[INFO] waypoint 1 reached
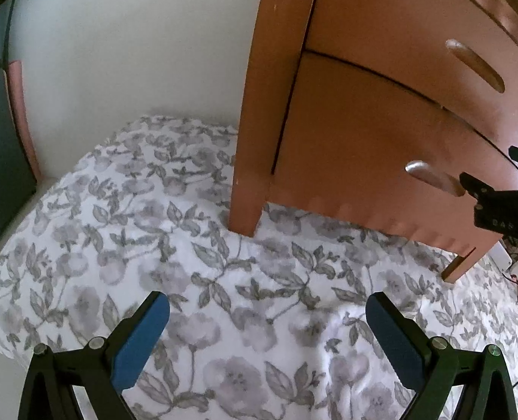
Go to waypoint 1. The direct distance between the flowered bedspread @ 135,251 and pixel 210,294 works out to thirteen centimetres.
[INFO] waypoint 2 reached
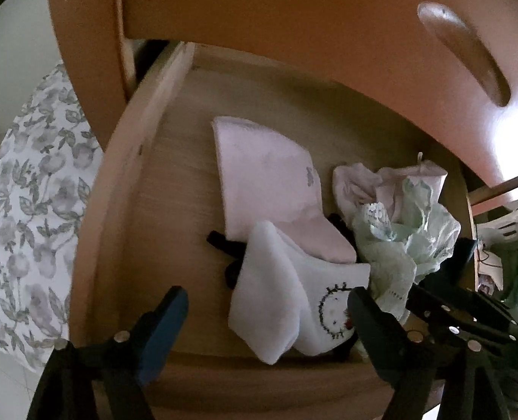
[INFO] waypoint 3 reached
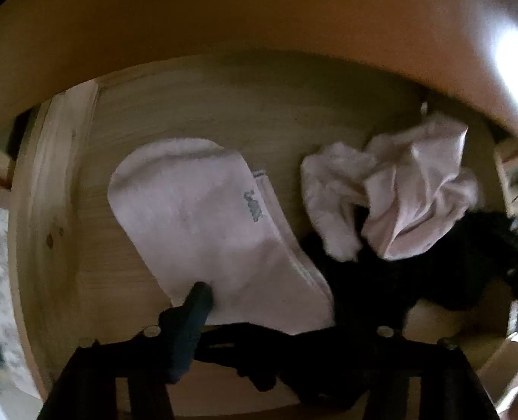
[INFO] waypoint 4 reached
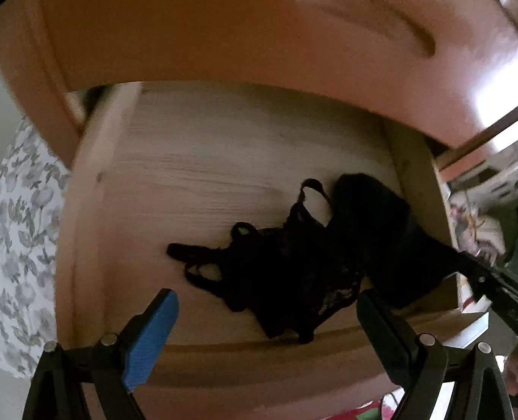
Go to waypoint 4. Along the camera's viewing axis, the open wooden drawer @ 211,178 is twenty-one centimetres out.
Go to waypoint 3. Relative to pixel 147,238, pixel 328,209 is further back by three centimetres.
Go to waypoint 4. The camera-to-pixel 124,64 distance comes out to ten centimetres.
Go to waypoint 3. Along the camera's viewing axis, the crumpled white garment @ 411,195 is thirteen centimetres out.
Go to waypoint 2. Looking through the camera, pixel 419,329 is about nineteen centimetres away.
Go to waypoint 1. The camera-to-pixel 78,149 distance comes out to seventy-eight centimetres.
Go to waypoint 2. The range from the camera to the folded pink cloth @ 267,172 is sixteen centimetres.
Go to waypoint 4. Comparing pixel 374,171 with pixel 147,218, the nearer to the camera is pixel 147,218.
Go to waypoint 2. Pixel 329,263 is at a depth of thirteen centimetres.
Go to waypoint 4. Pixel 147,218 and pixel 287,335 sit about sixteen centimetres from each other.
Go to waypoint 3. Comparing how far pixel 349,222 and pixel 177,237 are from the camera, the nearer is pixel 177,237.
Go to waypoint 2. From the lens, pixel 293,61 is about eleven centimetres away.
